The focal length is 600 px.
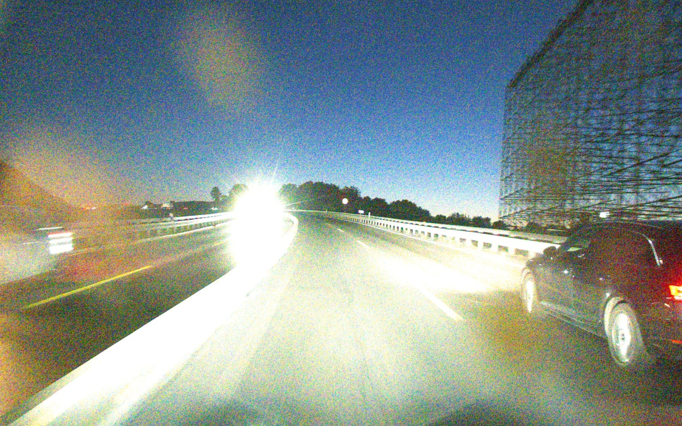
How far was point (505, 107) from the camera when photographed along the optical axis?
6685 cm

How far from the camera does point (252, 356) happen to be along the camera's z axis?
6405 mm

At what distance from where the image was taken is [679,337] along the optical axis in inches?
200

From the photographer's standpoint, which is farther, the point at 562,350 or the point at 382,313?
the point at 382,313

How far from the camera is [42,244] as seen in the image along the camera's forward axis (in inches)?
441

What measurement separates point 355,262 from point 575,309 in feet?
34.8

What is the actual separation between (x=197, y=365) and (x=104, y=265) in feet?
36.7

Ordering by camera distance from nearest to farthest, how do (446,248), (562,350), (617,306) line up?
(617,306)
(562,350)
(446,248)

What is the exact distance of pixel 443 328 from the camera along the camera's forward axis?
7839 millimetres

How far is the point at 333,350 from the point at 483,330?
7.48 feet

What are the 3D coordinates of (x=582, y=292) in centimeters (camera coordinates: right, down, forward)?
(283, 89, 703)

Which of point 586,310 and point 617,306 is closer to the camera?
point 617,306

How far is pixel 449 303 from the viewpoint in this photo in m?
10.1

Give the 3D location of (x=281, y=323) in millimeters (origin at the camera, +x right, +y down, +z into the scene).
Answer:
(-792, 1413, 8098)

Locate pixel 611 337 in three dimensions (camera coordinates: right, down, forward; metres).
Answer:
(2.91, 1.28, 6.44)

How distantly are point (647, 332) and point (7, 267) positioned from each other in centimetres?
950

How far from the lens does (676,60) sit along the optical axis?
103 feet

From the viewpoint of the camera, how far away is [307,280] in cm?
1313

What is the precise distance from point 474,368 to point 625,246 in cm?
218

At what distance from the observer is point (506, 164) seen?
2521 inches

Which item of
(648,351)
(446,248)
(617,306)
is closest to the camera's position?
(648,351)

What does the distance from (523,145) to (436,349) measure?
52.8 m
